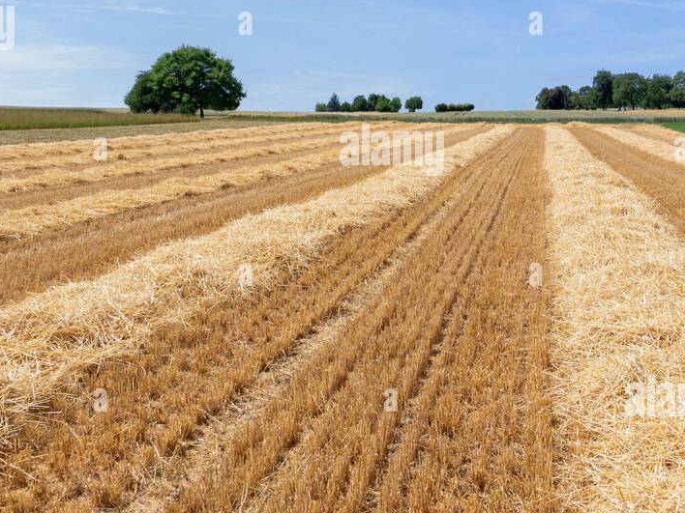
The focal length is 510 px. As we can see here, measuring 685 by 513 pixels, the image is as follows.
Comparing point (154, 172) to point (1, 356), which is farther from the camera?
point (154, 172)

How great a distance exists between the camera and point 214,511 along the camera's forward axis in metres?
3.35

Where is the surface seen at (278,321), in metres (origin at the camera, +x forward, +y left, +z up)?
(6.24, 0.72, -0.73)

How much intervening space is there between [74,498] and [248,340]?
240cm

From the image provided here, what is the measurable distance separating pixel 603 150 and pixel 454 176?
17420 mm

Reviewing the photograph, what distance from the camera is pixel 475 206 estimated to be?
12.8 meters

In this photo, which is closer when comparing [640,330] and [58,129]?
[640,330]

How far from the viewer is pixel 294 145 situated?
32.1 m

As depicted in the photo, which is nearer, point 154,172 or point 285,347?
point 285,347

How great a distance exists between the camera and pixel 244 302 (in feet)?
22.2

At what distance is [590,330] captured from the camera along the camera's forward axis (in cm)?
554

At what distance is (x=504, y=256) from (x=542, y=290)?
153 cm

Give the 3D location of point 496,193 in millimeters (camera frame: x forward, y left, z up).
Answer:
(14559, -4641, 1896)

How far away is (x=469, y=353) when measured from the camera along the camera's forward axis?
521 cm

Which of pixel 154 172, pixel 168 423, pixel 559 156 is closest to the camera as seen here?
pixel 168 423

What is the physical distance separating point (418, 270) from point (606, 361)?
336 centimetres

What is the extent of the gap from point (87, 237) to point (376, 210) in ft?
19.3

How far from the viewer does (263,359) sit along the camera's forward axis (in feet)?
17.4

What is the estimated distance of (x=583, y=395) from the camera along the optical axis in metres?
4.44

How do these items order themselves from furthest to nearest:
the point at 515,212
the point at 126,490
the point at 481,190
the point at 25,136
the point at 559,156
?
the point at 25,136 → the point at 559,156 → the point at 481,190 → the point at 515,212 → the point at 126,490

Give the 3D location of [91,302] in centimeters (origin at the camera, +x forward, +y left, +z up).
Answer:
(623, 282, -48)

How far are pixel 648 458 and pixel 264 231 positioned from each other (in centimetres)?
717

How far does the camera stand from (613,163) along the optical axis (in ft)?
73.5
